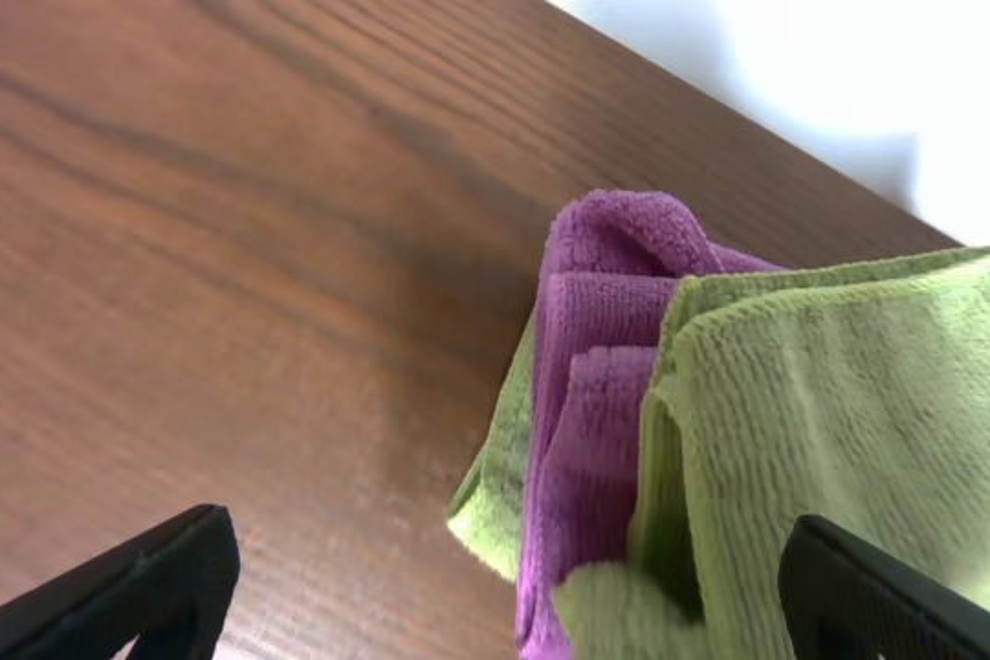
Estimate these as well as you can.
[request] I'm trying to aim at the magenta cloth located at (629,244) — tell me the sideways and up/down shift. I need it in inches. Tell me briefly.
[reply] Shift 1.5 in right and 0.7 in up.
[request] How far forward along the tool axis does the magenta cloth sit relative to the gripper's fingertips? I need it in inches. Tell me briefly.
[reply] 3.9 in more.
